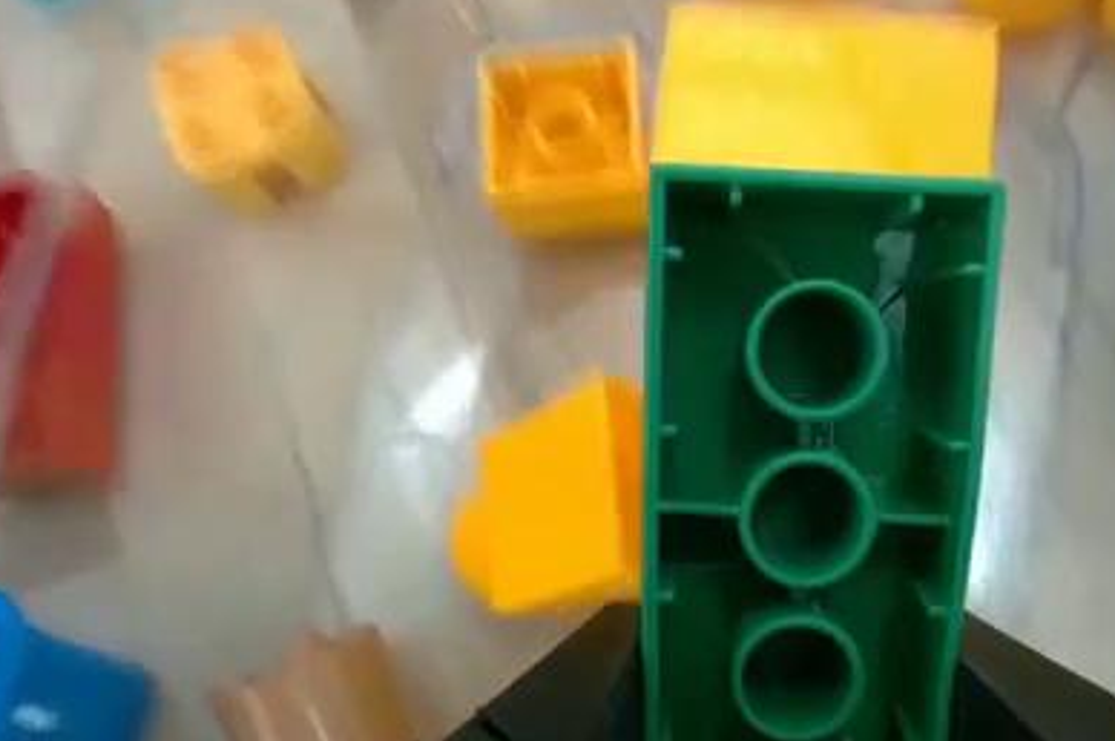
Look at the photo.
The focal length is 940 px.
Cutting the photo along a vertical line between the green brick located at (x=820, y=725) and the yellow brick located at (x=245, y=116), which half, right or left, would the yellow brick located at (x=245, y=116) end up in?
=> Left
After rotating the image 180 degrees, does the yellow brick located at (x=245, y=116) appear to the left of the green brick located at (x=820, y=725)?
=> No
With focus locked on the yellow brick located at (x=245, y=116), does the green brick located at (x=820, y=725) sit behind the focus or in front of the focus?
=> In front of the focus
